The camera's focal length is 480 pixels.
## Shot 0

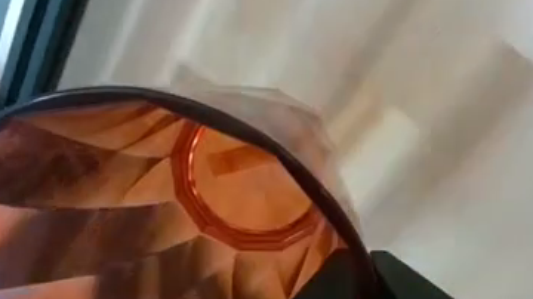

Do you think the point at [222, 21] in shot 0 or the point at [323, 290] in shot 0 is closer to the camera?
point at [323, 290] in shot 0
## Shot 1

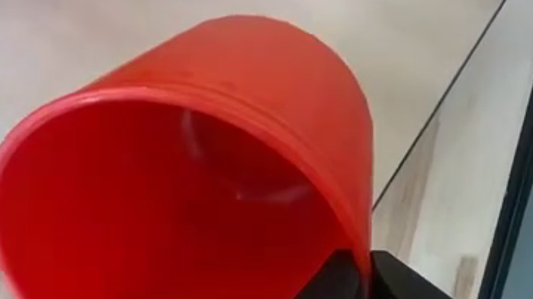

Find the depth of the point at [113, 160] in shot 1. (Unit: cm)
14.4
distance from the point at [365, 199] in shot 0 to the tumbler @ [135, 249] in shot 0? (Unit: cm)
14.8
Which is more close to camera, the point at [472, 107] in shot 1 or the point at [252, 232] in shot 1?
point at [252, 232] in shot 1
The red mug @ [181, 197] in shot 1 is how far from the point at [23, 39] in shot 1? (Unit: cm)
13.4
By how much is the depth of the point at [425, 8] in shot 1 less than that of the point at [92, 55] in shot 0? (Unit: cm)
4.2
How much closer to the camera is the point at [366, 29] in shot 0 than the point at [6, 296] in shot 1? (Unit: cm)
5.8
